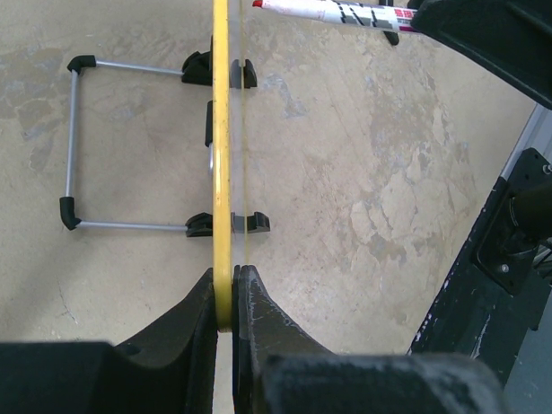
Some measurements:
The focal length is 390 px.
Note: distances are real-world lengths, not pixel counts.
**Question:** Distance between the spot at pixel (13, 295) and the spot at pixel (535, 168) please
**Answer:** approximately 59.3 cm

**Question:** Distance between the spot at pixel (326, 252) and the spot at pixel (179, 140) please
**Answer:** approximately 17.6 cm

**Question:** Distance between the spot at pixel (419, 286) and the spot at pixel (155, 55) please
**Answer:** approximately 35.5 cm

